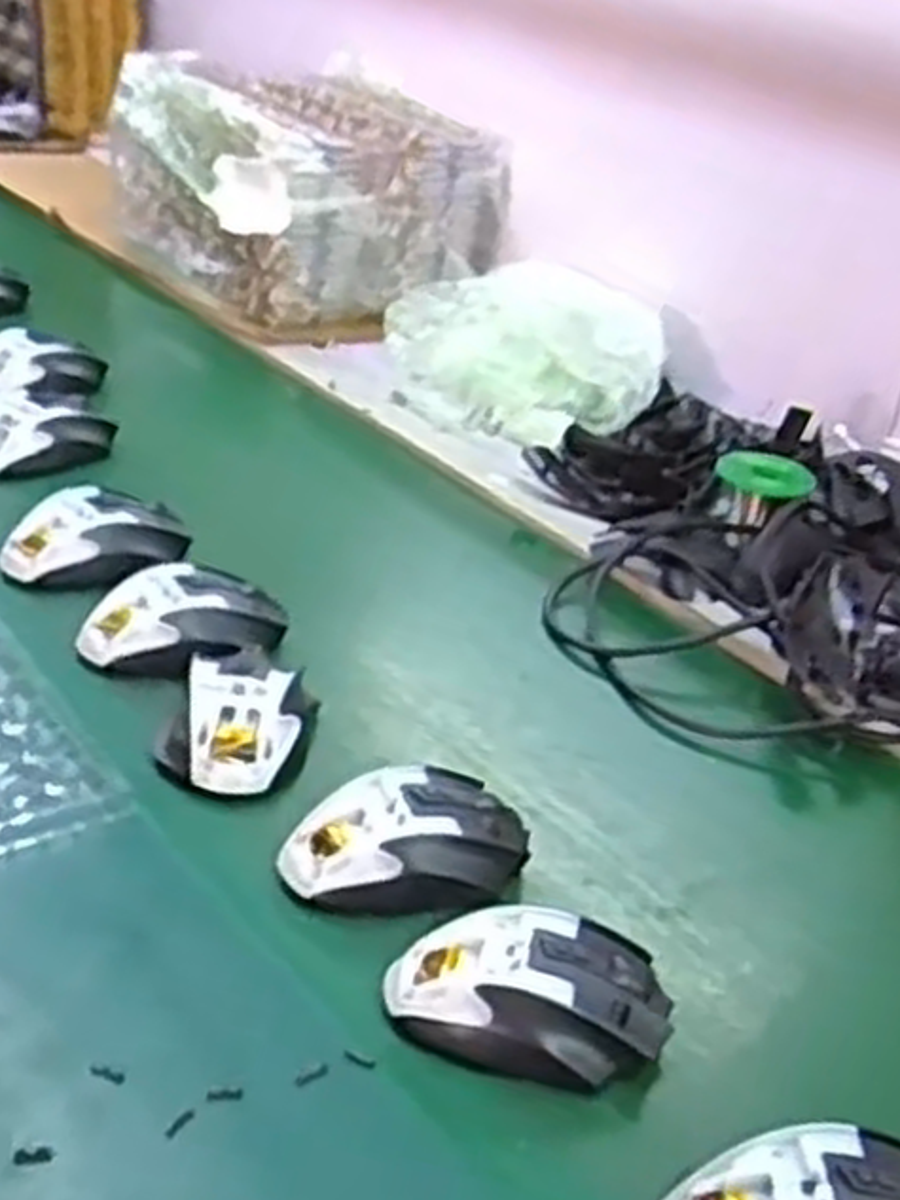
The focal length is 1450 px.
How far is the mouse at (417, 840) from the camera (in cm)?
67.8
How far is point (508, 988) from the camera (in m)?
0.586
